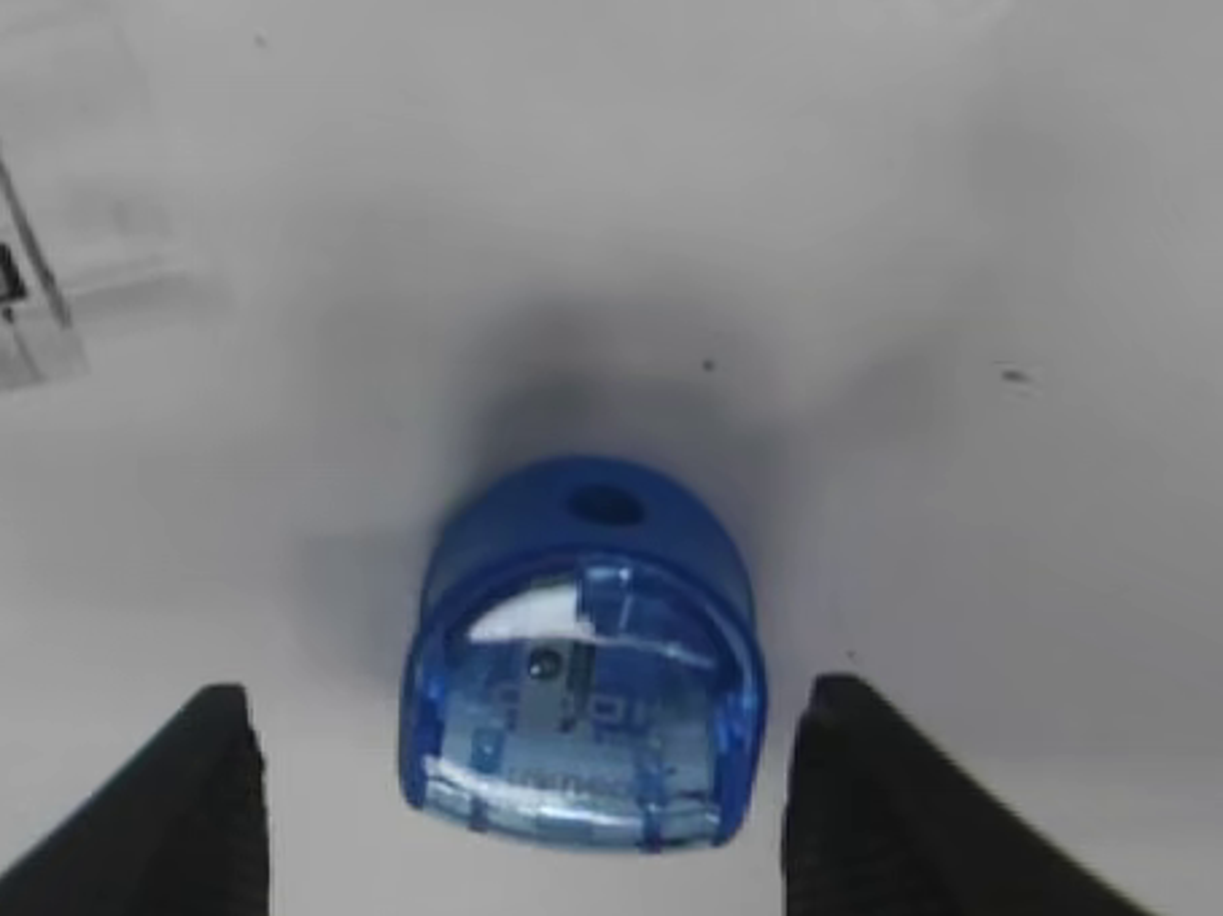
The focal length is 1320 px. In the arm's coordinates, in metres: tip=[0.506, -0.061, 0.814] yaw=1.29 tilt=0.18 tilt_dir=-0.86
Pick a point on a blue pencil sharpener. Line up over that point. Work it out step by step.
Blue pencil sharpener: at (583, 696)
Where the gripper would land: (522, 689)
Error right in the picture: about 0.006 m
Error up in the picture: about 0.000 m
Picture right, in the arm's axes = (cos(yaw), sin(yaw)) = (cos(1.29), sin(1.29)) = (0.277, 0.961)
Picture up, in the arm's axes = (-sin(yaw), cos(yaw)) = (-0.961, 0.277)
Move = error right * picture right + error up * picture up = 0.006 * (0.277, 0.961) + 0.000 * (-0.961, 0.277) = (0.002, 0.006) m
Target = tip + move = (0.506, -0.061) + (0.002, 0.006) = (0.508, -0.055) m
Length of the move = sqrt(0.002^2 + 0.006^2) = 0.006 m
Lined up before the move (within 0.02 m)? 0.006 < 0.02, so yes
